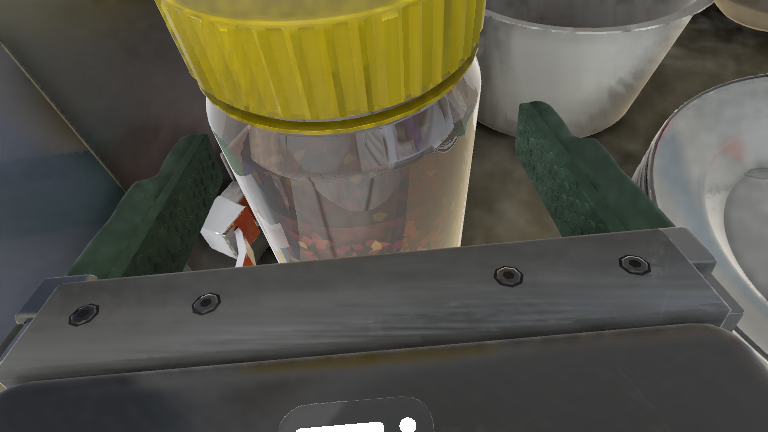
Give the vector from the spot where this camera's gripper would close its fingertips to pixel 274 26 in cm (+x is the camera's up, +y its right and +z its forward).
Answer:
(1.2, -1.6, -7.0)

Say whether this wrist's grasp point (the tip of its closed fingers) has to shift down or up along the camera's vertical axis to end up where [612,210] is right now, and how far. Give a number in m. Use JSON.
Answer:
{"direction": "down", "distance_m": 0.026}

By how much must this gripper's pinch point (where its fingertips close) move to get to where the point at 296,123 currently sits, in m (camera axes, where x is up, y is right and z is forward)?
(-0.003, -0.016, -0.046)

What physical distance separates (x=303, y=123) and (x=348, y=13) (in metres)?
0.033

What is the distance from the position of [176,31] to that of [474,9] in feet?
0.243

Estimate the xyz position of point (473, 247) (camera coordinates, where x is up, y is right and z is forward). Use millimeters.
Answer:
(-6, 16, 78)

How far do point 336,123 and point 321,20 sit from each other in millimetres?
29

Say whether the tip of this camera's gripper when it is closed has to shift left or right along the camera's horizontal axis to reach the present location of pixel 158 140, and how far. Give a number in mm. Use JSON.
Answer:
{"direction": "left", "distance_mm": 79}

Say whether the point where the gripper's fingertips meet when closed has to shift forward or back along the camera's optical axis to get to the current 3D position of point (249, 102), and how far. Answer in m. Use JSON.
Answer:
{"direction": "back", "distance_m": 0.051}

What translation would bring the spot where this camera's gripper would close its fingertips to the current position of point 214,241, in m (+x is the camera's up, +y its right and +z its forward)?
(-0.039, -0.072, 0.041)

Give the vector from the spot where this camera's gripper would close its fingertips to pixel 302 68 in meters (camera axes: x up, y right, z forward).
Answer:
(0.006, -0.012, -0.063)

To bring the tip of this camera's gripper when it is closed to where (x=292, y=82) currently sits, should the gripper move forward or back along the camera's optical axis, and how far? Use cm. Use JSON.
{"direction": "back", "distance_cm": 5.8}

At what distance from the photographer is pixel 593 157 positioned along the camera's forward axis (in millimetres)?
121

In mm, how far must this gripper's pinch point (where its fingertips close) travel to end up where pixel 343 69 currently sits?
61

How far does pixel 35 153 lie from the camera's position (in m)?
0.110

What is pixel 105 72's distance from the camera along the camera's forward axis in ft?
0.458

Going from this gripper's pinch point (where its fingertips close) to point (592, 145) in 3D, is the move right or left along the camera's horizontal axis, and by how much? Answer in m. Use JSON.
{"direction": "right", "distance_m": 0.067}

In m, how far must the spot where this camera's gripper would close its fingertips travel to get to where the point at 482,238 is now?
0.119

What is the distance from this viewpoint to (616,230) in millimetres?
98

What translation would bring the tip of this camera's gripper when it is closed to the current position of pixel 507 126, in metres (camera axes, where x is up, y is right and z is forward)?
(0.033, 0.090, 0.132)
